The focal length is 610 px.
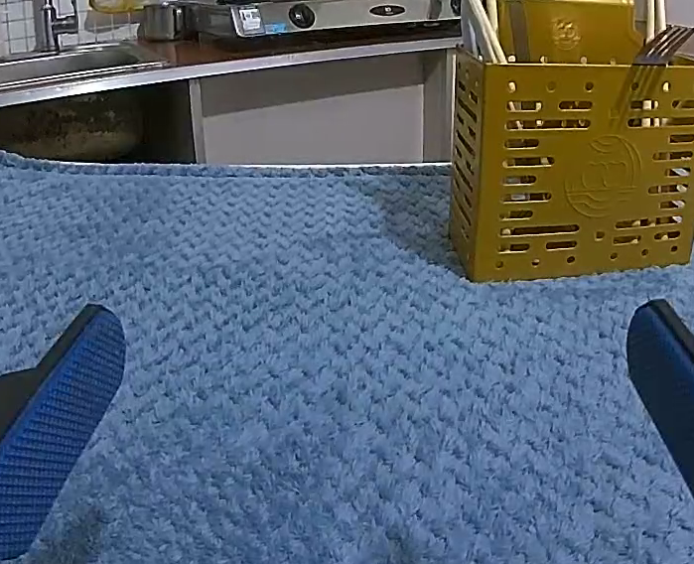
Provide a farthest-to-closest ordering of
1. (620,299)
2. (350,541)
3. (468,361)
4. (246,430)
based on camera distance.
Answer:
1. (620,299)
2. (468,361)
3. (246,430)
4. (350,541)

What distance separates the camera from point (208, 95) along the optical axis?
107.8 centimetres

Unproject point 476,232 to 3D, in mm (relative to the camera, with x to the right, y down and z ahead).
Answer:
(73, -27, 342)

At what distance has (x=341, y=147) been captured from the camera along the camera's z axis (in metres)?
1.310

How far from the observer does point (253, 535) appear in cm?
20.4

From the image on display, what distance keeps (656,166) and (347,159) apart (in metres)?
1.045

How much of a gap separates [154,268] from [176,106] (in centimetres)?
79.8

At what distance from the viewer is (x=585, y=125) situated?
1.022ft

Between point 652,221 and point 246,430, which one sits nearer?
point 246,430

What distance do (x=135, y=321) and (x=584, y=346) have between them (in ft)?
0.766

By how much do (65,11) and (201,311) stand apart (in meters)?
1.213

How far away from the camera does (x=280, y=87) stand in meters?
1.161

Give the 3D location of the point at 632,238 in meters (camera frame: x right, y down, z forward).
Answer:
(0.175, -0.020, 0.350)

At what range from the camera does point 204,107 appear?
1.083 meters

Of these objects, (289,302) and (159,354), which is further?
(289,302)

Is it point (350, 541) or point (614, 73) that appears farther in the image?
point (614, 73)

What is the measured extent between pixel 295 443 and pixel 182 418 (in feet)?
0.167

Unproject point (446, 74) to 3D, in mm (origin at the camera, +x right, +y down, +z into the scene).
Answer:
(223, -458, 1301)

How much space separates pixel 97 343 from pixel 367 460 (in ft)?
0.503

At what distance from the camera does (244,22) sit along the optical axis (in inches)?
42.49

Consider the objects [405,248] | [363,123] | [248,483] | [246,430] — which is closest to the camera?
[248,483]

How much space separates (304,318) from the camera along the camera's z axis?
32.7 cm

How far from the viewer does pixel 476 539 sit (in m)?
0.200
